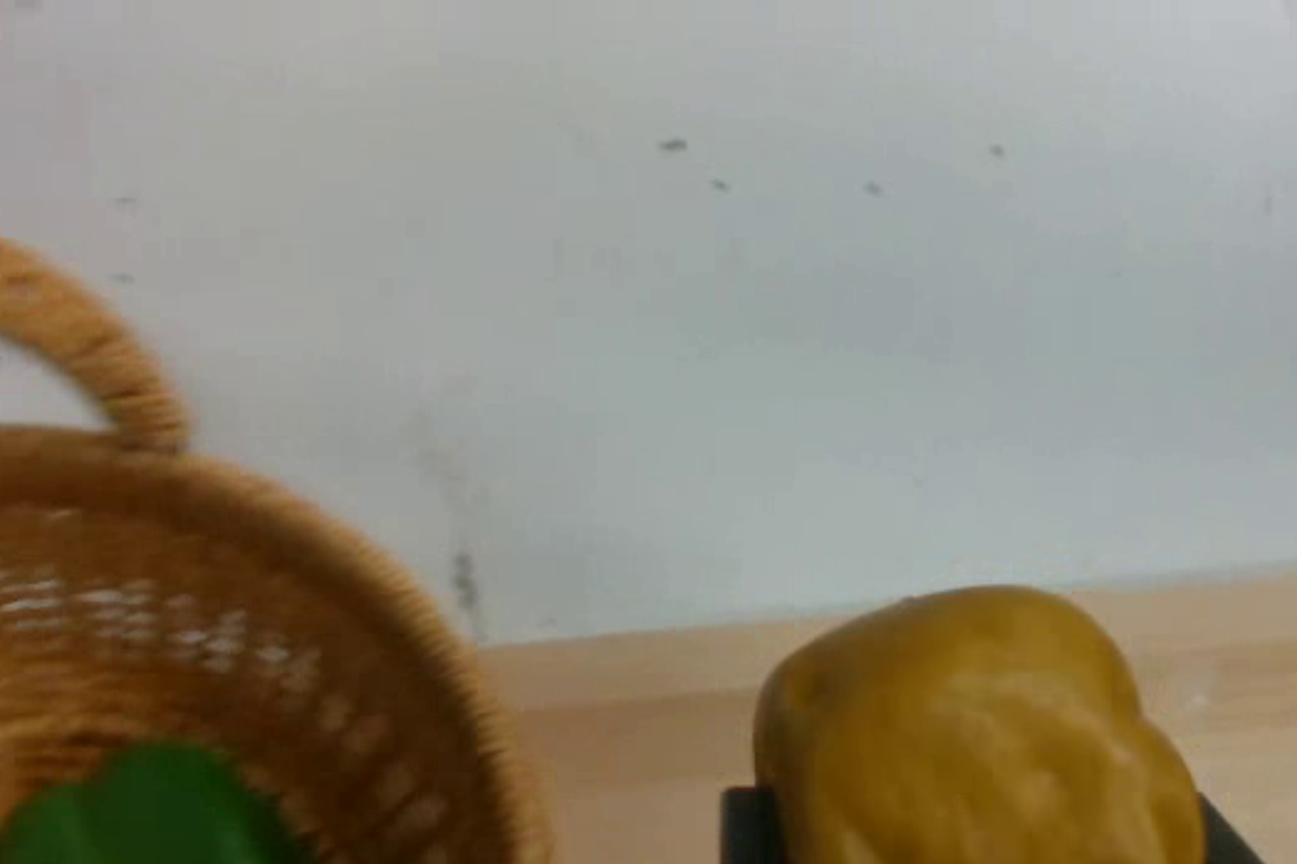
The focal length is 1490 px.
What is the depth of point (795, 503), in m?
0.427
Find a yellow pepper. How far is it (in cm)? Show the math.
Pixel: (993, 830)
Endpoints: (787, 852), (1202, 834)
Size in the image = √((1202 - 787)² + (852 - 834)²) = 415 px
Actual size ≈ 4.3 cm
Depth = focal length × actual size / size in the image = 1490 × 4.3 / 415 = 15.4 cm
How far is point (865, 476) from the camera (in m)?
0.431
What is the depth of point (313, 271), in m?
0.472
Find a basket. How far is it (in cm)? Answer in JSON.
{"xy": [124, 587], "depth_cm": 36.3}
